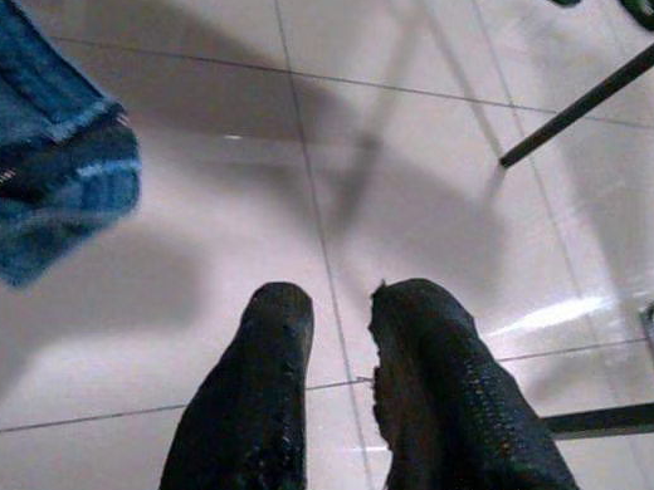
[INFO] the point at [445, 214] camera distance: 0.961 meters
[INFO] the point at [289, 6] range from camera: 0.991 meters
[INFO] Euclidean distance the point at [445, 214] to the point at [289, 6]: 0.513 meters
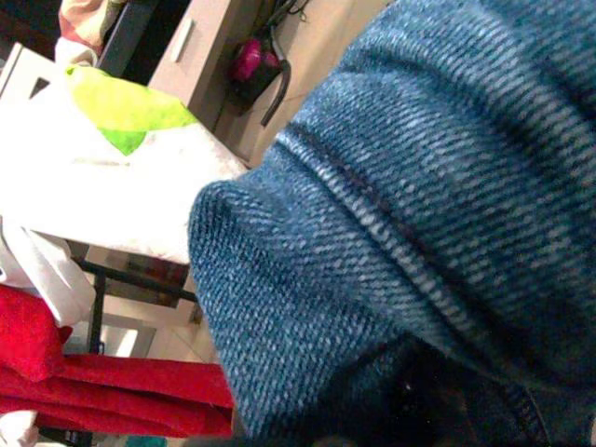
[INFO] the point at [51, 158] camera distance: 0.271 meters
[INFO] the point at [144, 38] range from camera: 0.270 meters
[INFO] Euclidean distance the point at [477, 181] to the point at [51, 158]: 0.303 meters
